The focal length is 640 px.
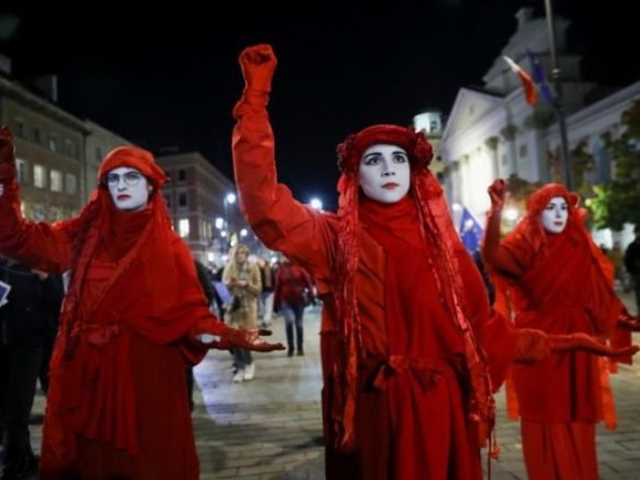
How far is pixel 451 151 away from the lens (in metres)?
63.2

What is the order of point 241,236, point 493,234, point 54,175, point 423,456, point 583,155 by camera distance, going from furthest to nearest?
point 241,236
point 54,175
point 583,155
point 493,234
point 423,456

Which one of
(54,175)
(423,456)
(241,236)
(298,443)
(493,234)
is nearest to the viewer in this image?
(423,456)

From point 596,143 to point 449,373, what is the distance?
1389 inches

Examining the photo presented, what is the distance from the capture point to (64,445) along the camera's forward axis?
308cm

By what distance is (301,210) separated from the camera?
2515 millimetres

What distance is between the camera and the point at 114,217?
351 cm

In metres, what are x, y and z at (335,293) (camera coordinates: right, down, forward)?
(0.06, 0.21, 2.52)

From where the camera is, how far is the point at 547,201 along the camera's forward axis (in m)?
4.32

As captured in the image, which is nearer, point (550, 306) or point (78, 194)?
point (550, 306)

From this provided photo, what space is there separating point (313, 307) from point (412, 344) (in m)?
21.8

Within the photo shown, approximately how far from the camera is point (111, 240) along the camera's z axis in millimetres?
3455

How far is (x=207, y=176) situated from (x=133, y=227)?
7785 cm

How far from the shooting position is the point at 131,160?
3.46m

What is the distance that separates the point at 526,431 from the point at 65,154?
147 ft

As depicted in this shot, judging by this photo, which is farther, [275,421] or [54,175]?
[54,175]

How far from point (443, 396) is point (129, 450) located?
158 centimetres

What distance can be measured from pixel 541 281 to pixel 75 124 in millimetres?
45291

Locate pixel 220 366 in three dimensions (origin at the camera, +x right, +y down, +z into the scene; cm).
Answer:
(-166, 210, 1060)

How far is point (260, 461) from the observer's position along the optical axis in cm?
505

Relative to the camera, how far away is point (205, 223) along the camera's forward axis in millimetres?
79650

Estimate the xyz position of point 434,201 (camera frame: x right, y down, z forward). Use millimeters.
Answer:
(496, -169, 2753)

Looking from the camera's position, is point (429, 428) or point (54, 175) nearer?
point (429, 428)
